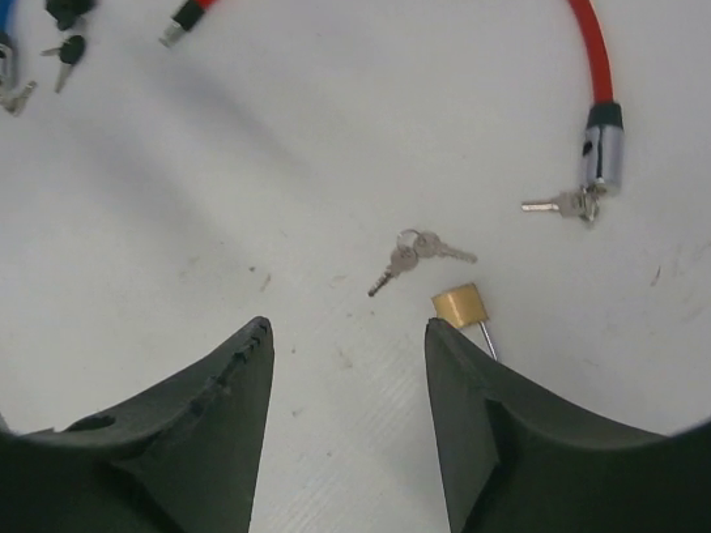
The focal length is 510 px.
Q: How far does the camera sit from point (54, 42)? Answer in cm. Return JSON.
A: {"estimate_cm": 51.6}
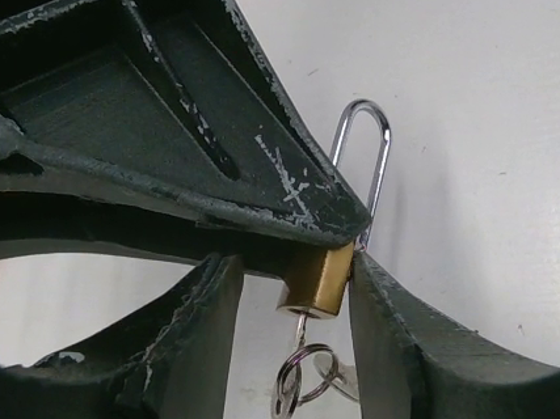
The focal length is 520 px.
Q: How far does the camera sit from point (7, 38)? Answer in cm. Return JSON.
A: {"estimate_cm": 10.2}
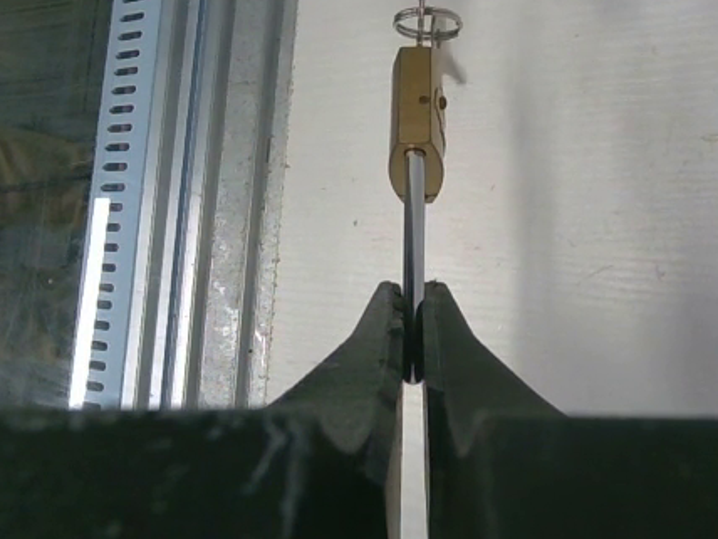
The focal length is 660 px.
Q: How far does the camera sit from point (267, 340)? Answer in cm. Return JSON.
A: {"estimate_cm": 31.9}
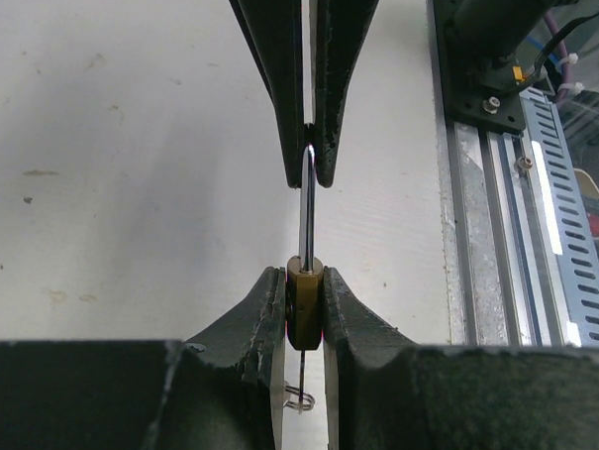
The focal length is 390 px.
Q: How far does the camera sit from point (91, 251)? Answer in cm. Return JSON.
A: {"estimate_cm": 18.9}
